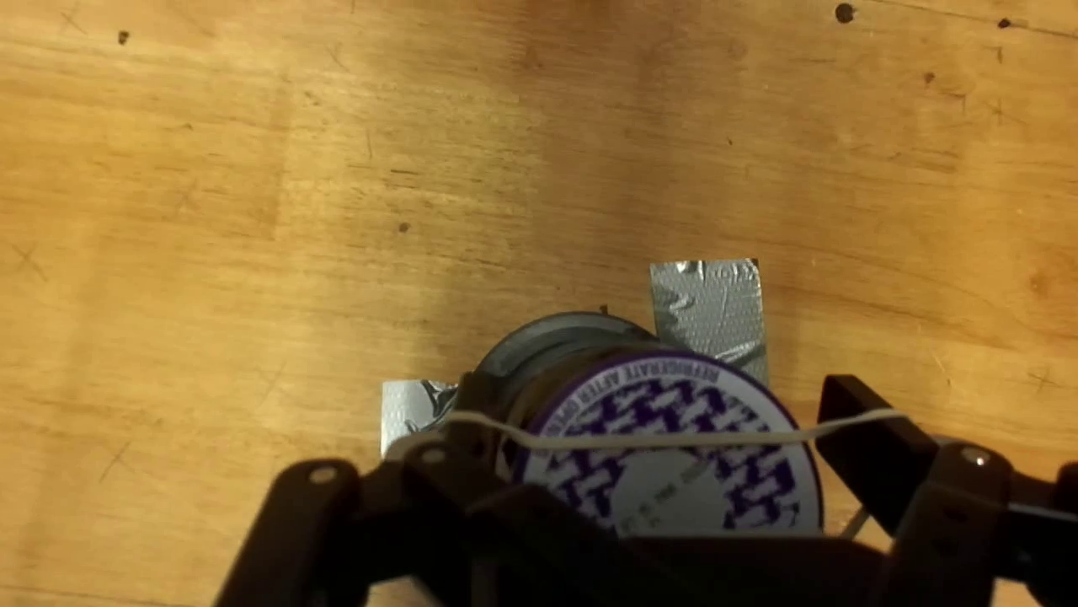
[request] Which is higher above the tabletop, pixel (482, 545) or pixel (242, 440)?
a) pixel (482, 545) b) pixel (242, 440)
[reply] a
